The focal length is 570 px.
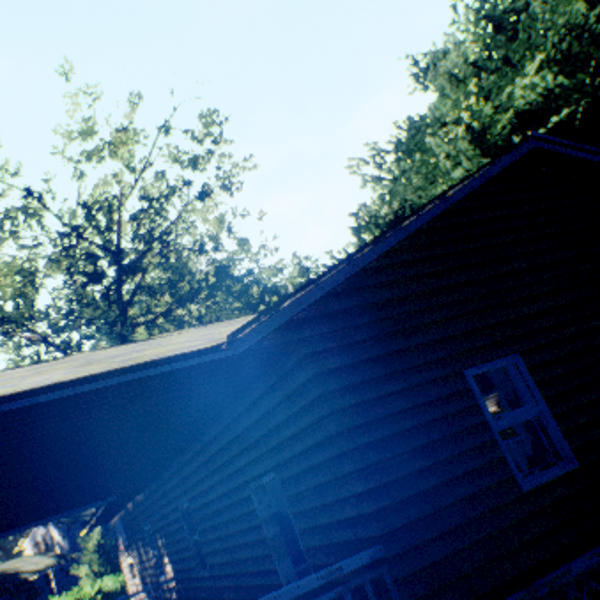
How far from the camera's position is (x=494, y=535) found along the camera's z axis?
6.69 m

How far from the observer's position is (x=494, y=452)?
7224 mm

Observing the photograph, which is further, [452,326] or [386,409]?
[452,326]

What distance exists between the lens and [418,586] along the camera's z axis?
238 inches

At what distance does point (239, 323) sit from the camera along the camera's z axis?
10218 mm

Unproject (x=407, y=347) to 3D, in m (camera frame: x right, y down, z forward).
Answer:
(1.34, 0.64, 7.42)

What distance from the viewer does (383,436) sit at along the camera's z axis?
21.9 feet

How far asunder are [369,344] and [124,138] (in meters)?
23.1

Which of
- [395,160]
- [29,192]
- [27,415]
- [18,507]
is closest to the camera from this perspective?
[27,415]

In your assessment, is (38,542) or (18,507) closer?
(18,507)

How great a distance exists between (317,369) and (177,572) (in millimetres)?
10448

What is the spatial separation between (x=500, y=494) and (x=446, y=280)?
289 centimetres

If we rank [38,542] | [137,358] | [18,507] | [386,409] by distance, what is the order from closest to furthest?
[137,358] < [386,409] < [18,507] < [38,542]

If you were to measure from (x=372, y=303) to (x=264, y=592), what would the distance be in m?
5.37

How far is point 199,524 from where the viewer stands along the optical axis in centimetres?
1186

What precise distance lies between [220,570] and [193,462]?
221 centimetres

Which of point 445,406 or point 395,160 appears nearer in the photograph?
point 445,406

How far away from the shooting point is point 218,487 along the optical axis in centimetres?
1033

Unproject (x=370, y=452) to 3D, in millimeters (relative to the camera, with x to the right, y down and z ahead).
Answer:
(776, 1752, 6524)

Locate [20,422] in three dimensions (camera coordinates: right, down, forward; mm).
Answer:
(-2914, 1284, 5562)

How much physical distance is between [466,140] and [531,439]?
18348 millimetres

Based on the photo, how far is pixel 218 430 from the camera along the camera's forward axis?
32.1 ft

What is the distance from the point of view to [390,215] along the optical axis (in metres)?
32.4
